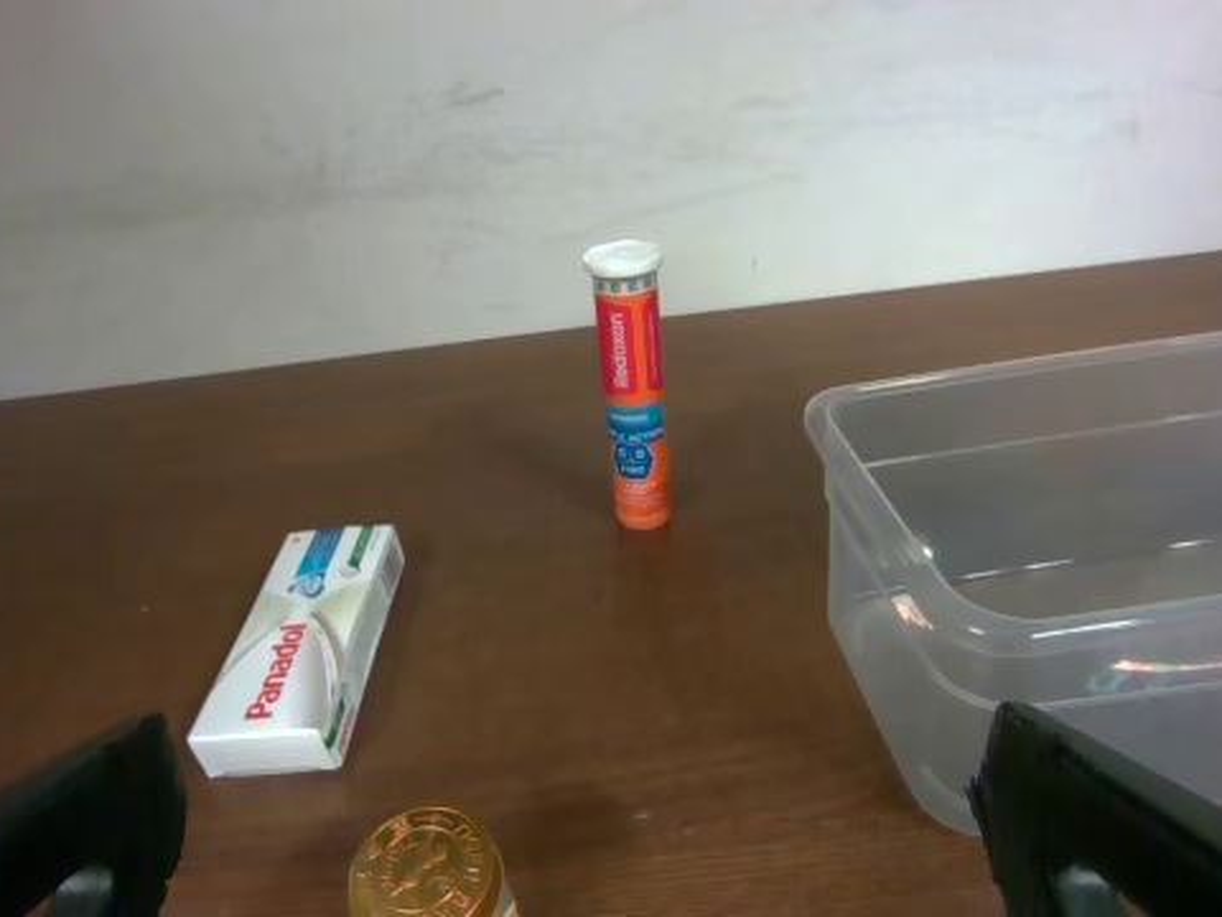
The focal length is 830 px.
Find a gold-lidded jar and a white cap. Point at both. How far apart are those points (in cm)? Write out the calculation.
Gold-lidded jar: pixel (428, 869), depth ~ 21.0 cm
White cap: pixel (622, 258), depth ~ 34.0 cm
Offset in the image plane ~ 19.5 cm
Depth offset = 34.0 - 21.0 = 13.0 cm
Distance = sqrt(offset in the image plane**2 + depth offset**2) = sqrt(19.5**2 + 13.0**2) = 23.4 cm
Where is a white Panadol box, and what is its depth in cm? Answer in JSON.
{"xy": [271, 727], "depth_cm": 29.1}
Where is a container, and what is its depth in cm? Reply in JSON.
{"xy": [1113, 510], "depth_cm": 33.8}
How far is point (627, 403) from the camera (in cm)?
36.9
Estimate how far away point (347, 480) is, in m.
0.47
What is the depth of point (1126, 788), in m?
0.07
